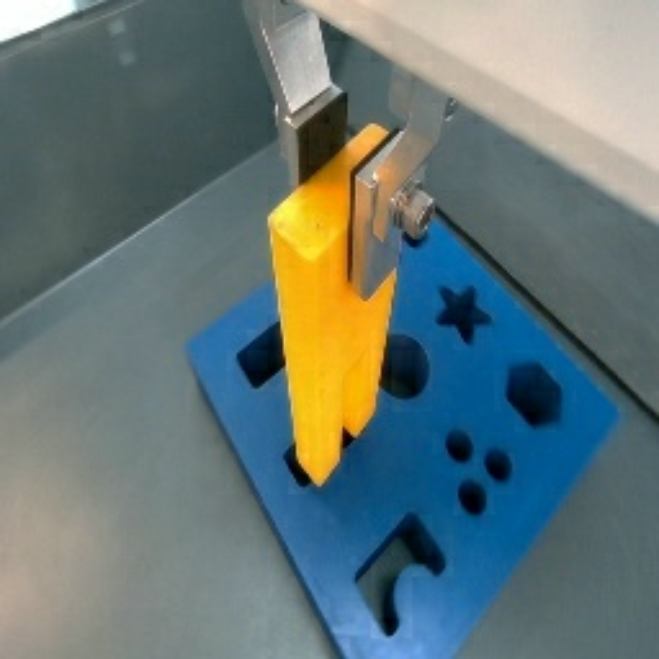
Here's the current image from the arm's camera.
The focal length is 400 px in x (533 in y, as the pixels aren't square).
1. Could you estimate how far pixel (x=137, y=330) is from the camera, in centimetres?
36.7 cm
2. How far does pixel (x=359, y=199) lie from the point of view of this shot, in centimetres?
12.3 cm
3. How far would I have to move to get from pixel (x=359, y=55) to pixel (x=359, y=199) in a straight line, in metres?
0.401 m
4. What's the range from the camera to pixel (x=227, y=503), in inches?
11.9 in
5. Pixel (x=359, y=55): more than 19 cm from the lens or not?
yes
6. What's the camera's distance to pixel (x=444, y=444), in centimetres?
27.2 cm
